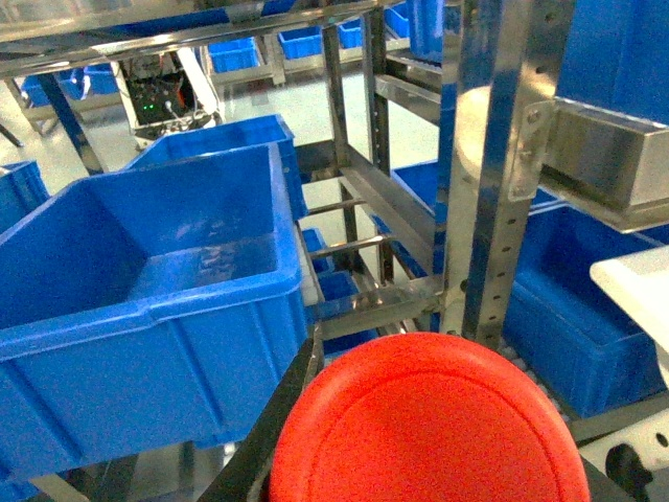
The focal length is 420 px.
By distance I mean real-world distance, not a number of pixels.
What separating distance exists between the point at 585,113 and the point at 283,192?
0.342 meters

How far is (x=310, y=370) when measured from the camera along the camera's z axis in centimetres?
7.6

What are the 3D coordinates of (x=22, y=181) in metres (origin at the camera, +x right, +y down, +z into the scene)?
(-0.770, -0.187, 1.008)

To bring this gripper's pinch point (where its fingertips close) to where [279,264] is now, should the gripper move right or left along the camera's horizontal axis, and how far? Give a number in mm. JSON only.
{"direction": "left", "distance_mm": 60}

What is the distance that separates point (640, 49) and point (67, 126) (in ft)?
3.691

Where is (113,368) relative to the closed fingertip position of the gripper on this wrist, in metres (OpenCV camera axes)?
(-0.195, 0.066, 0.239)

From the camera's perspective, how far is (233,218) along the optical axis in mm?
783

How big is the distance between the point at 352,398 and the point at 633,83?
1.861 ft

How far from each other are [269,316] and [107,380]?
14.3cm

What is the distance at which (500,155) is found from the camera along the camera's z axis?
0.504 m

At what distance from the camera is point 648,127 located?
1.256 ft

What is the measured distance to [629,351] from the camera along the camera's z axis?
2.141 ft

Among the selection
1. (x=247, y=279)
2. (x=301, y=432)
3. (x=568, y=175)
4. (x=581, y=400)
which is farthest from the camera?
(x=581, y=400)

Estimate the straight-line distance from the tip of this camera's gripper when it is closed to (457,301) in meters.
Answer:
0.535

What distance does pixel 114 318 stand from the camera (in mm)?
305

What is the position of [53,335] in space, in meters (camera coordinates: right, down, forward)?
(-0.208, 0.054, 0.301)

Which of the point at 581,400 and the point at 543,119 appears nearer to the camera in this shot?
the point at 543,119

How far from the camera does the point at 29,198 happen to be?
40.04 inches

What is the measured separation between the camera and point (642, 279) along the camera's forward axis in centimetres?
47.3

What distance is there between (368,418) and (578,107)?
1.659 ft

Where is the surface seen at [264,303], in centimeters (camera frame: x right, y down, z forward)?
(-6.3, 3.5, 33.6)

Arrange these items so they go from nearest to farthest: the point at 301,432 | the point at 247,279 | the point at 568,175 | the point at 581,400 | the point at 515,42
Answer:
the point at 301,432, the point at 247,279, the point at 515,42, the point at 568,175, the point at 581,400

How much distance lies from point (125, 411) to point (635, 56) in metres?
0.633

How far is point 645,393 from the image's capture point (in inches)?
28.58

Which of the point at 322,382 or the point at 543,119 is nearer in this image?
the point at 322,382

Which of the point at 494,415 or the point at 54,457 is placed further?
the point at 54,457

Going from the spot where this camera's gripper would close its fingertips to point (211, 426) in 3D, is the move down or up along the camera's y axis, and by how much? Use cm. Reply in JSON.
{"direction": "down", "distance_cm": 13.5}
